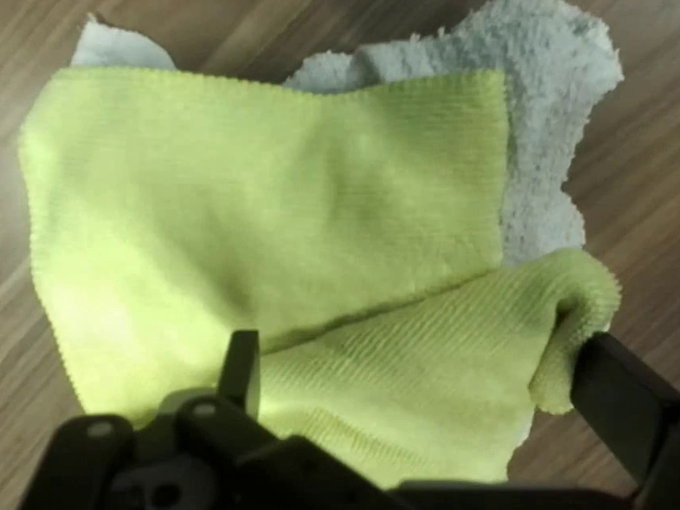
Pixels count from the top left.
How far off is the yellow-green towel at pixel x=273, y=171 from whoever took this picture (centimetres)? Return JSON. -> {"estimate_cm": 16.8}
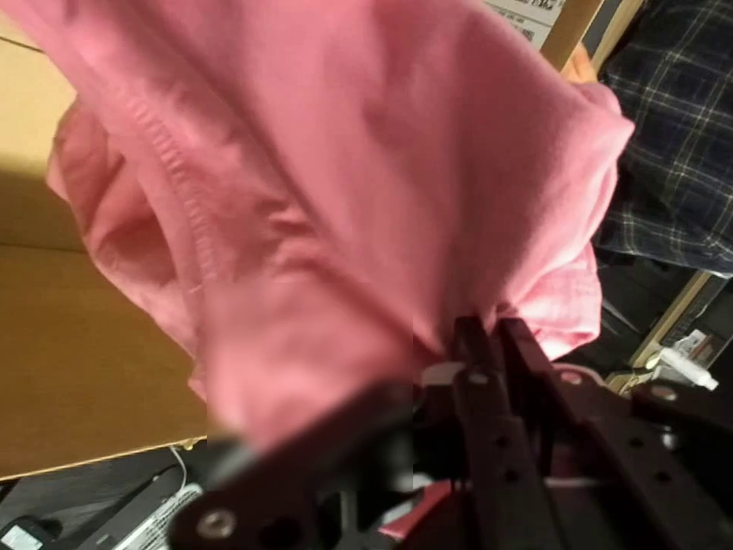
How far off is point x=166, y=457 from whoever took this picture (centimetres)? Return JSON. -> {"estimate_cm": 193.3}
